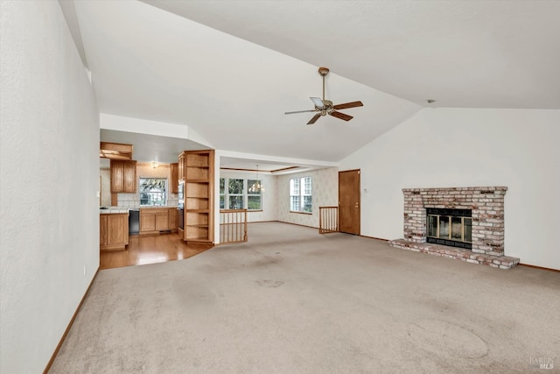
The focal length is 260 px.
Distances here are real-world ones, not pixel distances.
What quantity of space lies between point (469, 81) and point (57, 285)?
528 cm

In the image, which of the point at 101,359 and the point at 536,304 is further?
the point at 536,304

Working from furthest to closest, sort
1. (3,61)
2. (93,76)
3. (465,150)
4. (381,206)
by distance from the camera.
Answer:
(381,206) → (465,150) → (93,76) → (3,61)

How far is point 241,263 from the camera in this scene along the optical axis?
4.82 metres

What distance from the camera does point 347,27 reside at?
2.45m

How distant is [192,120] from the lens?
5.11 metres

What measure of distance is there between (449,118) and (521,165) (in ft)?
5.44

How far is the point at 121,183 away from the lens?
775cm

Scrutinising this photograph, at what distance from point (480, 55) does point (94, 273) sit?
573cm

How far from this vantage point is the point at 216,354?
209 cm

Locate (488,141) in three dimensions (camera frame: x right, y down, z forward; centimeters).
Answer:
(420, -92, 518)

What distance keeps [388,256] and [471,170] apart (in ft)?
8.32

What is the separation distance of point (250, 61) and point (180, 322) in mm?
3437

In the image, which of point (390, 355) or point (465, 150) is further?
point (465, 150)

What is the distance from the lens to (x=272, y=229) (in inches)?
366

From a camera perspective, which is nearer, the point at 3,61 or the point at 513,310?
the point at 3,61

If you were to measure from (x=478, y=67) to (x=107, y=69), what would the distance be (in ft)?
15.5

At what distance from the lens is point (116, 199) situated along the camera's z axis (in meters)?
8.00

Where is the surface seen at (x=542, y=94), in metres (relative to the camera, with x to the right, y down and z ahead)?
(3.80, -1.35, 3.74)

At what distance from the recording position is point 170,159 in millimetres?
7930

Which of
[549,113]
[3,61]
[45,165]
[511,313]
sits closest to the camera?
[3,61]

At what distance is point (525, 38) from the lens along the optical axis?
235 centimetres

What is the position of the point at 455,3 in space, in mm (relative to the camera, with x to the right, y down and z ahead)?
(1369, -1427, 2010)
